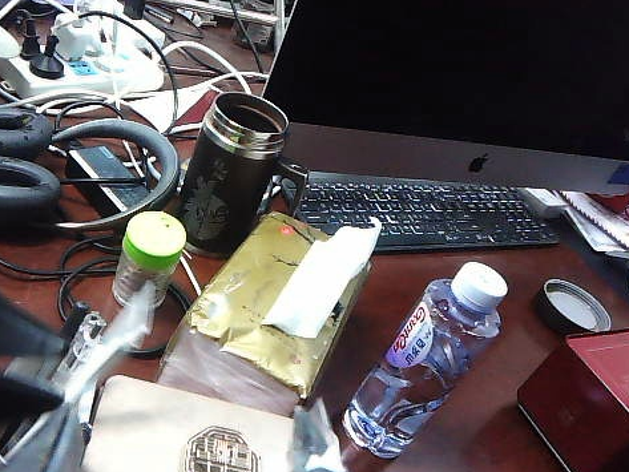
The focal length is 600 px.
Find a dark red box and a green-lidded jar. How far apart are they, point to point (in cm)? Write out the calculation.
Dark red box: at (589, 400), depth: about 51.4 cm
Green-lidded jar: at (154, 238), depth: about 50.2 cm
Gap in the image plane: about 39.2 cm
Depth gap = 51.4 - 50.2 = 1.2 cm
Total distance = sqrt(gap in the image plane^2 + depth gap^2) = sqrt(39.2^2 + 1.2^2) = 39.2 cm
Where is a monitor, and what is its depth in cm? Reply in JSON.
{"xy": [467, 43], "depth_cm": 64.5}
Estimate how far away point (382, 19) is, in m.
0.593
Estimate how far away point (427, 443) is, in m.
0.523
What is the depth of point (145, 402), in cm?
36.1
